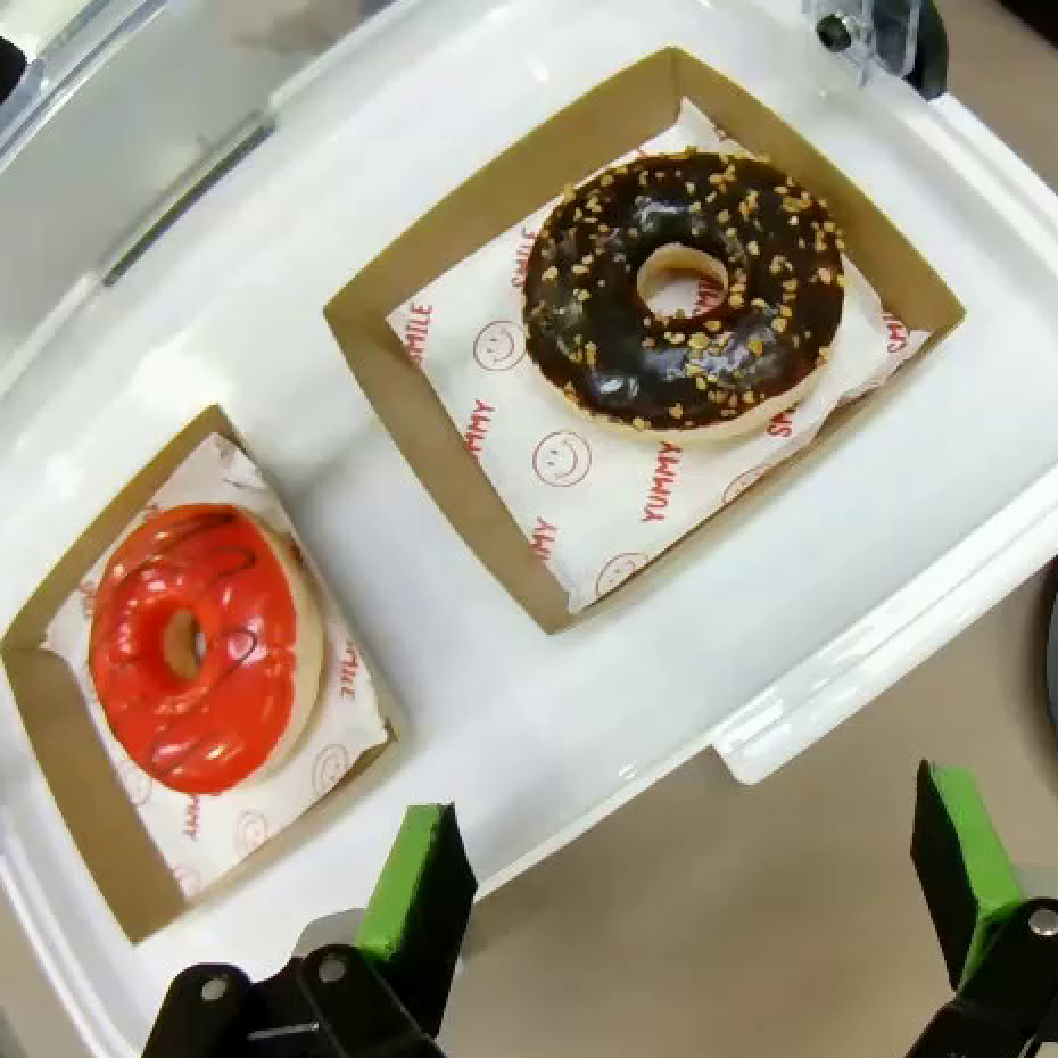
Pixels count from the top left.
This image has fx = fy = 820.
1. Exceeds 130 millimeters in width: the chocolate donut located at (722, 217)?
No
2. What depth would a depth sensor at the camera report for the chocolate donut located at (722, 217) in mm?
213 millimeters
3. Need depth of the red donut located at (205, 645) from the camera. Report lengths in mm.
232 millimeters
